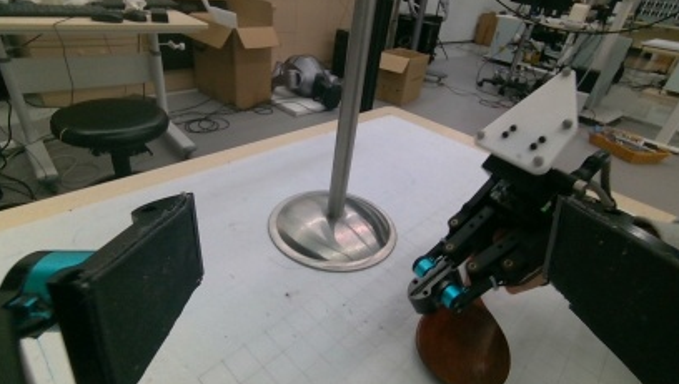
How far does the camera sit from the reddish-brown wooden disc located at column 465, row 348, in centimeters?
approx. 29.5 cm

What's the distance to the point at column 247, row 115 from the camera position, in centimeters?
approx. 242.0 cm

The point at column 338, row 216 further away than the point at column 235, row 75? Write 1 for yes and 0 for no.
0

Between the point at column 465, row 323 and the reddish-brown wooden disc located at column 465, row 348, how far is it, in centimeters?
approx. 2.4 cm

